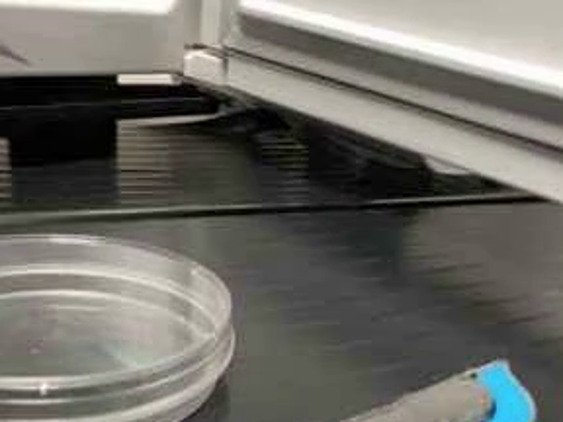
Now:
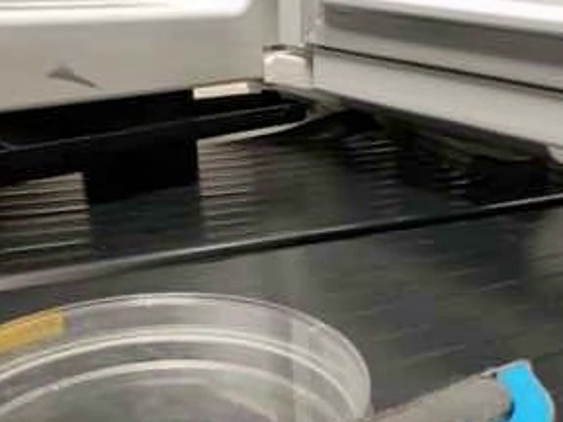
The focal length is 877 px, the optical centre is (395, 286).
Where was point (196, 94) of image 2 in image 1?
[120, 80]
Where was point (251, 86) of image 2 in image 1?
[171, 78]
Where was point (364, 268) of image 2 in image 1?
[250, 240]
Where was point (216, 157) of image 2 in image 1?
[133, 137]
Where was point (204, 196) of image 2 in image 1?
[120, 169]
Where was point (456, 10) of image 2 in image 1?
[348, 34]
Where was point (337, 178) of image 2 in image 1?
[240, 167]
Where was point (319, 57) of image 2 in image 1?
[234, 60]
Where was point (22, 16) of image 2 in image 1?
out of view
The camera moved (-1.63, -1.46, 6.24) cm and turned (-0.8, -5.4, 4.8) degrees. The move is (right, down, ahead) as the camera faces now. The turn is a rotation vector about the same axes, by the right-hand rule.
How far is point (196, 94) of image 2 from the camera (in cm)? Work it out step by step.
Match in image 1: (120, 80)
Lens distortion: small
Without the rotation = (120, 80) rotated by (0.8, 5.4, -4.8) degrees = (191, 92)
Shift in x = 191 - 196 = -5 px, too small to triangulate
Depth by eye ≈ 42.3 cm
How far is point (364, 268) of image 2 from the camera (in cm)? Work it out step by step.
Match in image 1: (250, 240)
Lens distortion: small
Without the rotation = (250, 240) rotated by (0.8, 5.4, -4.8) degrees = (330, 237)
Shift in x = 330 - 364 = -34 px
Pixels from centre = 330 - 395 = -65 px
Depth = (focal length * move right - pixels from centre * move ahead) / shift = (877 * (-1.63) - (-65) * 6.24) / (-34) = (-1429.51 - (-405.6)) / (-34) = -1023.91 / (-34) = 30.1 cm
